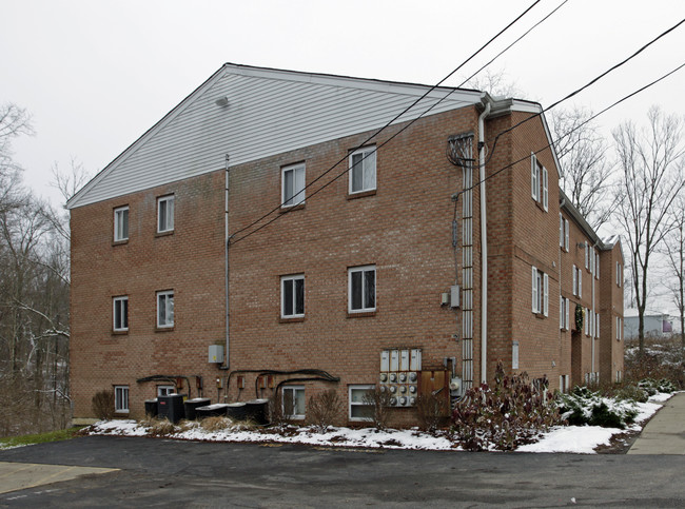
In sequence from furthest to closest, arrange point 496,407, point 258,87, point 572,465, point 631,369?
point 631,369
point 258,87
point 496,407
point 572,465

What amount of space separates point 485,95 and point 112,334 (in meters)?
13.7

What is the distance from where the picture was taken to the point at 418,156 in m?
14.9

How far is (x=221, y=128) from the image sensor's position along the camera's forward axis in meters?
19.3

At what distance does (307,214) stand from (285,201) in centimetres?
98

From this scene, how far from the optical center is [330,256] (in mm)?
16125

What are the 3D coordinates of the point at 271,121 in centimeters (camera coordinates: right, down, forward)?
(-192, -359, 1808)

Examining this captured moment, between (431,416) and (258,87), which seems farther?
(258,87)

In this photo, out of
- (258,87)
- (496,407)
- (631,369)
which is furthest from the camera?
(631,369)

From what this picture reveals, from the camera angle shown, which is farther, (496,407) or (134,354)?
(134,354)

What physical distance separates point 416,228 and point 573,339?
1312 cm

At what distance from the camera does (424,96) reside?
1459 cm

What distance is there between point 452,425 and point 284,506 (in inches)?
208

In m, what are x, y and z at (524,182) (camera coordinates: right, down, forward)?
(4.27, -1.68, 15.71)

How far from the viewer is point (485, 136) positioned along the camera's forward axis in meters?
15.0

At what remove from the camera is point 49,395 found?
39.9 meters

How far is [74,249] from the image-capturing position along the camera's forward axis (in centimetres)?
2284

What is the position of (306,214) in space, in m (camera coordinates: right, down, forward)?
(-0.91, -1.00, 16.77)

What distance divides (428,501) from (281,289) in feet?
31.8

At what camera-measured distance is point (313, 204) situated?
54.6 feet

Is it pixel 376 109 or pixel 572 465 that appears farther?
pixel 376 109

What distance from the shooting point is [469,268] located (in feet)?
45.7

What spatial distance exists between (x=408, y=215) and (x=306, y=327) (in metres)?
3.84
